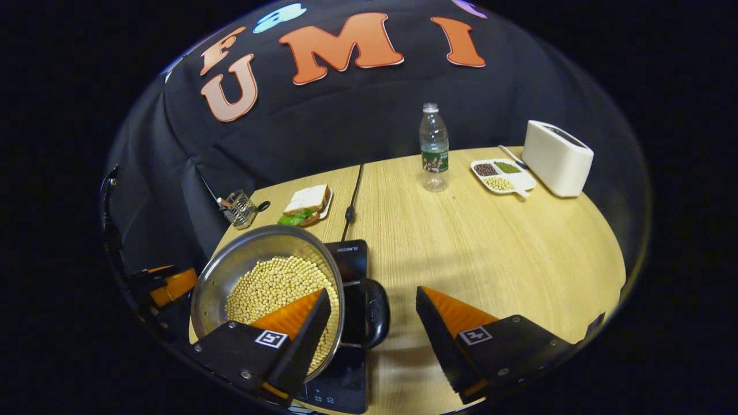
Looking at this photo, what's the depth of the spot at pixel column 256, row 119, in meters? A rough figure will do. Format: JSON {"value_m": 0.50}
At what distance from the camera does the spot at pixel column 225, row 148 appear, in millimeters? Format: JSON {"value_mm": 568}
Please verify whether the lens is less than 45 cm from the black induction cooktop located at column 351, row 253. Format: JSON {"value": true}
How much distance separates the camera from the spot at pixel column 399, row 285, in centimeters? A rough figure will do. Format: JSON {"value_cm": 26}
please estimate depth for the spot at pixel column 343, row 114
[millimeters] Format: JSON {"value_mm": 523}
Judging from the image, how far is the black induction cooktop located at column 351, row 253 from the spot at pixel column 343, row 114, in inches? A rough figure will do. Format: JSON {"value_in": 20}
